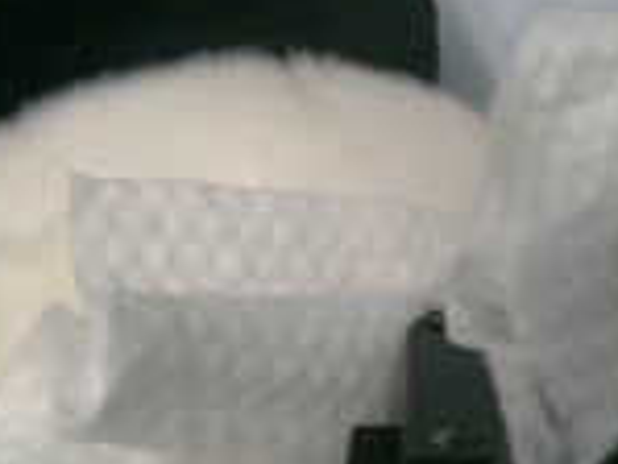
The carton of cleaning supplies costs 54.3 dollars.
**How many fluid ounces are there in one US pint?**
There are 16 US fluid ounces in one US pint.

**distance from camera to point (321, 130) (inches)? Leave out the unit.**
5.2

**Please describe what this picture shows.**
The picture shows a blurry close-up of thin, dimpled white material in front of a fuzzy cream-coloured surface, with a dark area above and a dark gripper part at the bottom.

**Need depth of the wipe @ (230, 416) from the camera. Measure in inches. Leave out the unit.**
3.9

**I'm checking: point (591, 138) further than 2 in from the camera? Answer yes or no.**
yes

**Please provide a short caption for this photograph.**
Dimpled white sheets beside soft cream fuzz

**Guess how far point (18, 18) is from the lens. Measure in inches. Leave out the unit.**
5.9

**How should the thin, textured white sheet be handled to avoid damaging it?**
Grip it gently and avoid tearing

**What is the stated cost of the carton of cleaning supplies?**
The carton costs 54.3 dollars.

